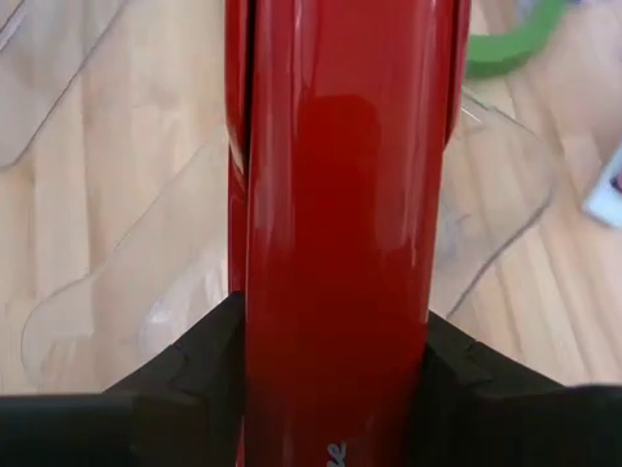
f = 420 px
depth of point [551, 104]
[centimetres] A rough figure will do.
About 33 centimetres
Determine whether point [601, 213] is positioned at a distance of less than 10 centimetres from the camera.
No
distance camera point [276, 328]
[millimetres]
About 68 millimetres
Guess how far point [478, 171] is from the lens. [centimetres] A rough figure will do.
About 32 centimetres
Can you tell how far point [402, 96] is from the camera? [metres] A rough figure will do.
About 0.06 metres
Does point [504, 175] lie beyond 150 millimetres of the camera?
Yes
